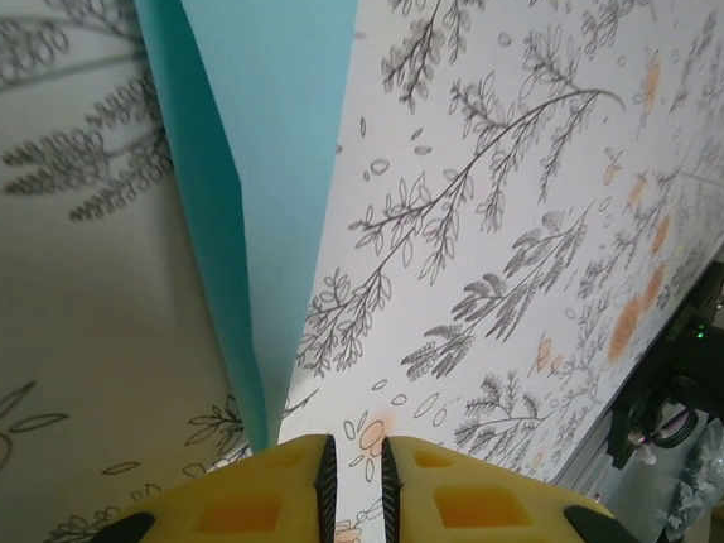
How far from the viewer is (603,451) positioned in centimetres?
33.3

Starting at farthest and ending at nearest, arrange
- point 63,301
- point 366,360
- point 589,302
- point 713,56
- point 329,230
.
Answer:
point 713,56 > point 589,302 > point 366,360 > point 329,230 > point 63,301

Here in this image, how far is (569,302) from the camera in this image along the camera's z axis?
205 mm

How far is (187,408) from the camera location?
86 mm

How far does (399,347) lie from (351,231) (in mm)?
39

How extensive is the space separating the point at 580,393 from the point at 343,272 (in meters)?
0.200

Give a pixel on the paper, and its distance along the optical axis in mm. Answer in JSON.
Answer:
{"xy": [283, 164], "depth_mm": 78}

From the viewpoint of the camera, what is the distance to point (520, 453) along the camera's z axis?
217 mm

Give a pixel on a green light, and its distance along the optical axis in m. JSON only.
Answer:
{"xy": [700, 335], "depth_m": 0.357}

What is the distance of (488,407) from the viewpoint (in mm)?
178

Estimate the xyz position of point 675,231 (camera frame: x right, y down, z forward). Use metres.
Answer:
(0.187, -0.024, 0.296)

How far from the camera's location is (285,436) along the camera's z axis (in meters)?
0.107

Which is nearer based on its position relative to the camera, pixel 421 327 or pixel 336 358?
pixel 336 358

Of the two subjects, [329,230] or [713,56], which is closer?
[329,230]

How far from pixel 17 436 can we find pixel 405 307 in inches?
3.29

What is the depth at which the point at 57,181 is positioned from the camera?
0.062 metres

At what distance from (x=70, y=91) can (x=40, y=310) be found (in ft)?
0.095

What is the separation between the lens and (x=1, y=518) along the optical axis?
6.9 centimetres

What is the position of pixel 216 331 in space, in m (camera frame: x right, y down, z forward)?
(-0.025, 0.010, 0.084)
